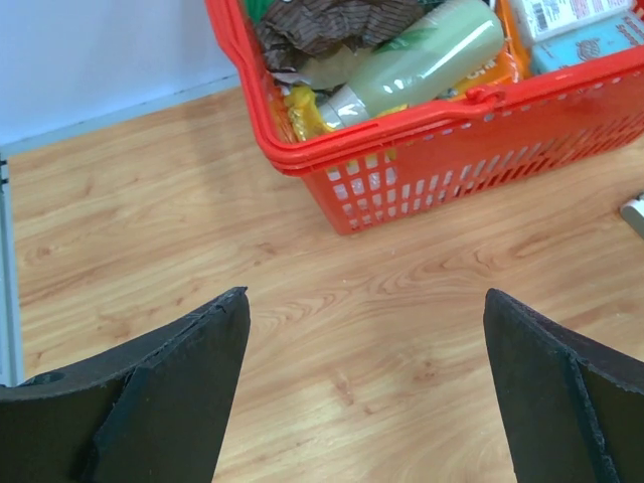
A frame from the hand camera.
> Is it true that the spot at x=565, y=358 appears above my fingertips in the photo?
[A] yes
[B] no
[B] no
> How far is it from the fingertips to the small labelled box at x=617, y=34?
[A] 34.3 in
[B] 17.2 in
[B] 17.2 in
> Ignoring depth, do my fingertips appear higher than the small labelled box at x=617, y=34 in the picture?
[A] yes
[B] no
[B] no
